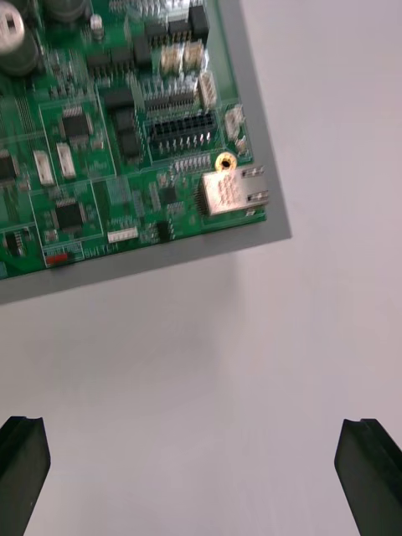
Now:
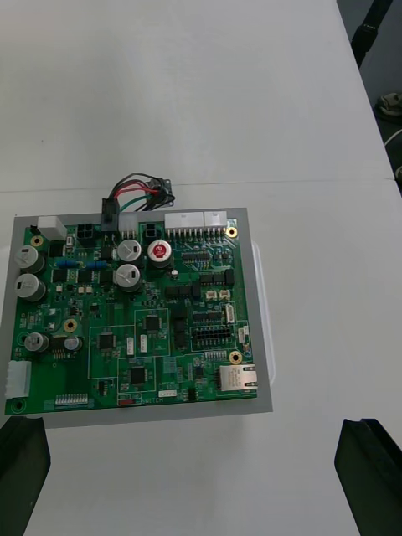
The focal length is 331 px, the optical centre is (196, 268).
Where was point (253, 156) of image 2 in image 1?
out of view
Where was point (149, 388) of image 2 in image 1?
[92, 231]
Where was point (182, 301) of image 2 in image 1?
[121, 78]
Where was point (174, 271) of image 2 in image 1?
[95, 19]
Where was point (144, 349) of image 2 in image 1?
[70, 171]
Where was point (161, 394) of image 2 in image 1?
[113, 238]
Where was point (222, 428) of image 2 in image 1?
[213, 283]
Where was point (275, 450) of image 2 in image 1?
[280, 296]
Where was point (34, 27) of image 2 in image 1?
out of view
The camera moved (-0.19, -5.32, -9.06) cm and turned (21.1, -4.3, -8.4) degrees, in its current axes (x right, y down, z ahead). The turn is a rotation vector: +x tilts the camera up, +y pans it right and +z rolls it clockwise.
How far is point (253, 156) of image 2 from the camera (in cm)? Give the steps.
In image 1: out of view, so can't triangulate
Depth by eye ≈ 47.4 cm
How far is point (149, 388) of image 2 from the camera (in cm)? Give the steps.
In image 1: (92, 231)
Lens distortion: small
Without the rotation = (92, 231) rotated by (-21.1, 4.3, 8.4) degrees = (115, 341)
Shift in y = 341 - 388 = -47 px
Pixels from centre = 341 - 268 = 73 px
Depth = (focal length · move down - pixels from centre · move ahead) / shift = (331 · (-5.32) - 73 · (-9.06)) / (-47) = (-1760.92 - (-661.38)) / (-47) = -1099.54 / (-47) = 23.4 cm
